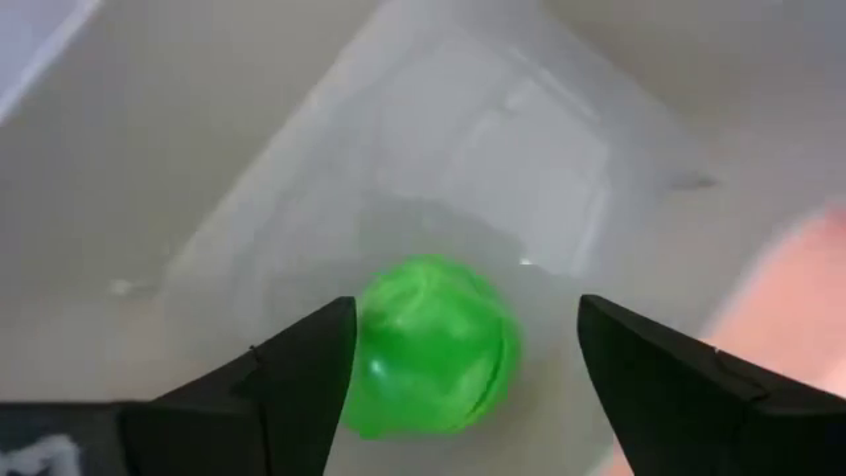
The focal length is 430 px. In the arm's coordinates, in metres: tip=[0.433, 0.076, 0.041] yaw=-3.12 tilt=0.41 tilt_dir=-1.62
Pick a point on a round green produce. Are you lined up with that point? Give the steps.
Round green produce: at (430, 347)
Going straight down, the gripper lands at: (464, 309)
Offset right in the image ≈ -0.009 m
Offset up in the image ≈ -0.010 m
Image right, in the arm's axes = (cos(yaw), sin(yaw)) = (cos(-3.12), sin(-3.12)) = (-1.000, -0.022)
Image up, in the arm's axes = (-sin(yaw), cos(yaw)) = (0.022, -1.000)
Move = offset right * image right + offset up * image up = -0.009 * (-1.000, -0.022) + (-0.010) * (0.022, -1.000) = (0.009, 0.010) m
Target = tip + move = (0.433, 0.076) + (0.009, 0.010) = (0.442, 0.086) m
Distance to move = sqrt(0.009^2 + 0.010^2) = 0.013 m
Lined up (within 0.02 m)? 0.013 < 0.02, so yes
